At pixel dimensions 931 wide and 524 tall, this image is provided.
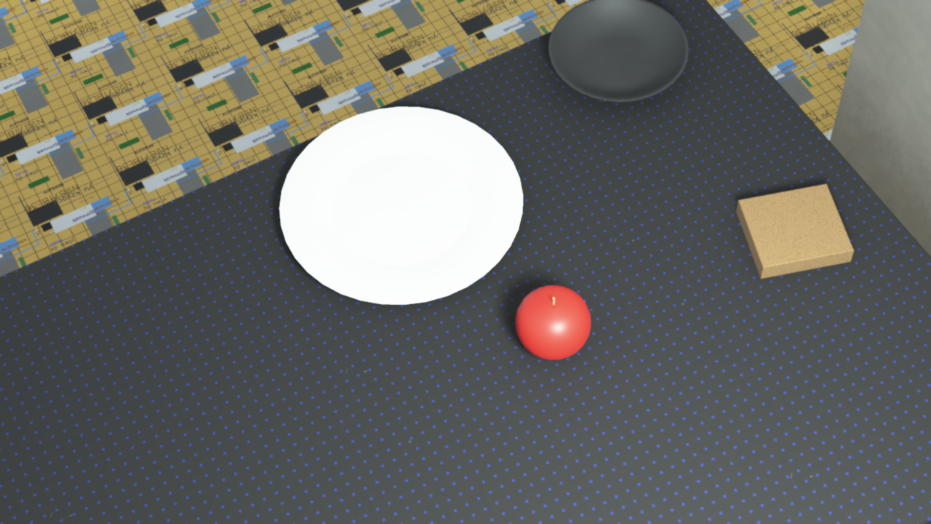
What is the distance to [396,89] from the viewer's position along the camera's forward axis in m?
2.883

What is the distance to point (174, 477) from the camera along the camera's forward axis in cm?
157.3

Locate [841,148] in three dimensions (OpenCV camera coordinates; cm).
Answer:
(55.1, -16.7, 242.1)

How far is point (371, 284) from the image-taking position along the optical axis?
65.90 inches

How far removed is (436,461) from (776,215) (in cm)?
43.8

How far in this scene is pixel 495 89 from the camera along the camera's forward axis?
182.7cm

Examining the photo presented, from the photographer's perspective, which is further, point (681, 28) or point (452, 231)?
point (681, 28)

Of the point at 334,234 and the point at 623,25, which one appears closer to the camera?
the point at 334,234

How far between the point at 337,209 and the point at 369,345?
0.552ft

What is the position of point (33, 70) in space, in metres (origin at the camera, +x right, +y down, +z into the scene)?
(-0.765, -0.340, 2.931)

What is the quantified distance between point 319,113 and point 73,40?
0.486 metres

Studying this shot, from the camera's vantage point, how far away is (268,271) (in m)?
1.701

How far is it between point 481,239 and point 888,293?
1.362 ft

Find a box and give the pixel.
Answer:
(794, 231)

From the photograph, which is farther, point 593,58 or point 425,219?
point 593,58

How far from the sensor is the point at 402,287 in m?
1.671

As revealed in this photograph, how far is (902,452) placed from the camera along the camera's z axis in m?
1.566

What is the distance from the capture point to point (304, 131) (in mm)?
2836
